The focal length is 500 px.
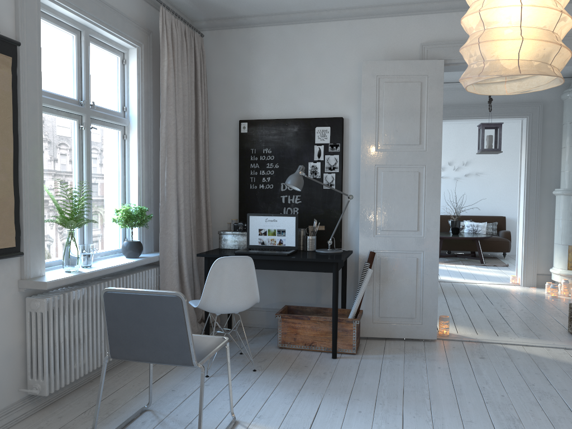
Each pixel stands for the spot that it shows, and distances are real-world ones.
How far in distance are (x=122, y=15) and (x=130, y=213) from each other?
1422mm

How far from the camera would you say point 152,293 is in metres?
2.21

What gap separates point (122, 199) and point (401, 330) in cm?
253

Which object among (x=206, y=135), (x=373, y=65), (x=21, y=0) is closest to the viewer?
(x=21, y=0)

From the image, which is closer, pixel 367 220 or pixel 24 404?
pixel 24 404

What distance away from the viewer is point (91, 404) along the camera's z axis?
2.89 meters

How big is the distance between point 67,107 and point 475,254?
8.63 meters

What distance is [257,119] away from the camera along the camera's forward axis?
14.9 ft

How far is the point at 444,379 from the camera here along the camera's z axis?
3.33 metres

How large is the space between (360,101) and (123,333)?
2905mm

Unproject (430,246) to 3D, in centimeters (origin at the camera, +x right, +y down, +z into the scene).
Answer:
(121, 19, 415)

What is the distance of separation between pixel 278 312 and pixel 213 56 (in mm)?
2429

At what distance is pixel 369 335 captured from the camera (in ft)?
13.9

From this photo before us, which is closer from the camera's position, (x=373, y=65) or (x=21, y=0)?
(x=21, y=0)

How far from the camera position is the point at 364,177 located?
4.16 m

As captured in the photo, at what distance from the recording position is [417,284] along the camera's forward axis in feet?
13.7

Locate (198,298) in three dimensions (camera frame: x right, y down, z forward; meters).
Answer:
(-0.76, 0.65, 4.28)

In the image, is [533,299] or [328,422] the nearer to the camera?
[328,422]

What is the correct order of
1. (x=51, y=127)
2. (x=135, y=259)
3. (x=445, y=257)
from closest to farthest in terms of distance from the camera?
(x=51, y=127), (x=135, y=259), (x=445, y=257)

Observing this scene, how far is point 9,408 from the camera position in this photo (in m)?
2.64

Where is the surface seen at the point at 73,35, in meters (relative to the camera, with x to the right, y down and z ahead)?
(-1.40, -1.24, 3.27)

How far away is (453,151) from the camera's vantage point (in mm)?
10772

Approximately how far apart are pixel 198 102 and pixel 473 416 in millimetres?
3213
